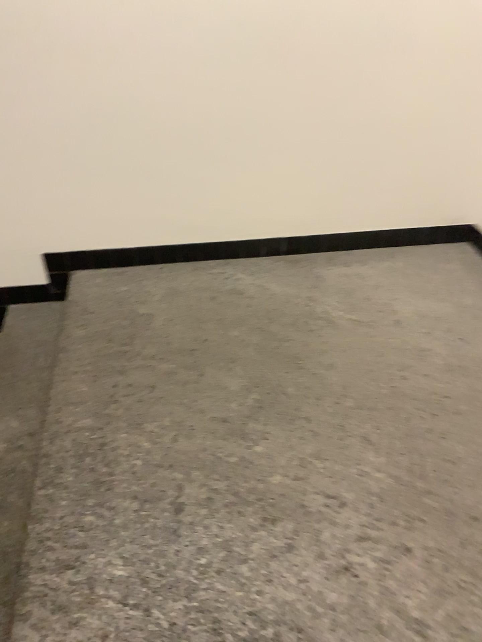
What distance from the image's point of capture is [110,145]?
2.10 meters

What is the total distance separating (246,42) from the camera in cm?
196

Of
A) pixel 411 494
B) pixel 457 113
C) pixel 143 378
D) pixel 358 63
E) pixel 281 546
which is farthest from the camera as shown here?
pixel 457 113

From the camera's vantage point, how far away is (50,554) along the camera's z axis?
4.47ft

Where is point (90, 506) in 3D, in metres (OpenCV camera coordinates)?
(-0.41, 0.53, 1.46)

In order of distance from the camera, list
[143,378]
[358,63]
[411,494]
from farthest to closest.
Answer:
[358,63], [143,378], [411,494]

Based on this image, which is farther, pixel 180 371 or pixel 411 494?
pixel 180 371

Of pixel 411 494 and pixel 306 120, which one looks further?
pixel 306 120

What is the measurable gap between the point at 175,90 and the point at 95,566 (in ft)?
5.35

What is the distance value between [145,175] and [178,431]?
1096 millimetres

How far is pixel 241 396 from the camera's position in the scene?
1.79 meters

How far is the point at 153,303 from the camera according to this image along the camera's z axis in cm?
219

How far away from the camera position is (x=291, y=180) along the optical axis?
2340 millimetres

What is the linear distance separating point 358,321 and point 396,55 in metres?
1.05

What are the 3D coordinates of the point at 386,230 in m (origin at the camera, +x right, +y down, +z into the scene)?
(0.71, -0.40, 2.58)

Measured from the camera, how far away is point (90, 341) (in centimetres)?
200

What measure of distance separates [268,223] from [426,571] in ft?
5.18

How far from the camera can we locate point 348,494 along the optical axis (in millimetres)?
1504

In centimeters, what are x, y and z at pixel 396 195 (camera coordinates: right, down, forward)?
(72, -55, 248)

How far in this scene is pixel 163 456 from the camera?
1.59 metres

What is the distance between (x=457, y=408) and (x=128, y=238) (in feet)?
4.92

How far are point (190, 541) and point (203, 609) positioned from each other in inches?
6.8
